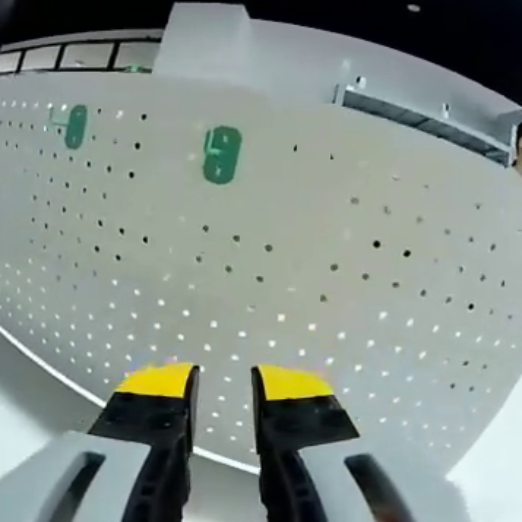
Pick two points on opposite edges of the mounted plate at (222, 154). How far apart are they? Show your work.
True size ≈ 4.5 cm
Edge pixels: (214, 183), (226, 126)
Size in pixels = √((226 - 214)² + (183 - 126)²) = 58 px
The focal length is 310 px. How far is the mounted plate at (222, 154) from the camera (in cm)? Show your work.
Depth = focal length · true size / size in pixels = 310 · 4.5 / 58 = 24.1 cm
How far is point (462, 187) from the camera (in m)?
0.179
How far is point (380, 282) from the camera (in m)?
0.206
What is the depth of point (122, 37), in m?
3.405
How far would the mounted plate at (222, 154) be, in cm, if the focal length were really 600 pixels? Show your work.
Depth = focal length · true size / size in pixels = 600 · 4.5 / 58 = 46.6 cm
